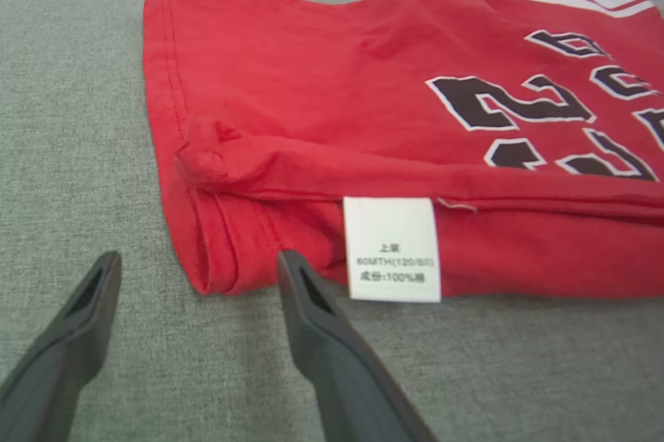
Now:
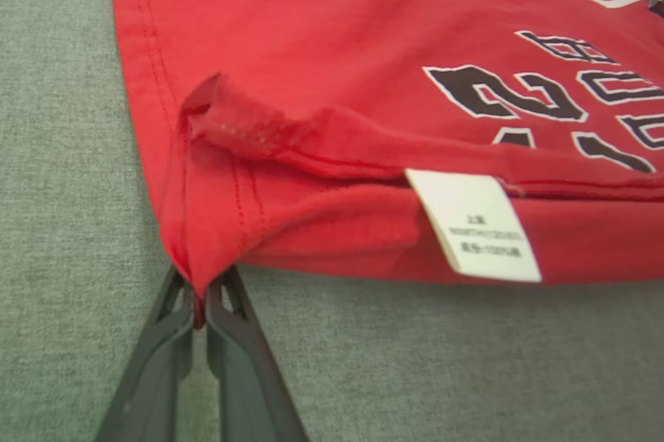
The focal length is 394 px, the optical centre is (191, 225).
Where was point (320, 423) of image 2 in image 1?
out of view
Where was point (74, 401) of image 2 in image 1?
out of view
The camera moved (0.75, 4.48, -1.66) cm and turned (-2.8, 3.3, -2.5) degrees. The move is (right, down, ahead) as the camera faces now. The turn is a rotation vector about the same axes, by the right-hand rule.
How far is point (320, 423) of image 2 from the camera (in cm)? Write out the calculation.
Match in image 1: out of view, so can't triangulate
Depth ≈ 10.4 cm
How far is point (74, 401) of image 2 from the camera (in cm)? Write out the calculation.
Match in image 1: out of view, so can't triangulate
Depth ≈ 10.0 cm
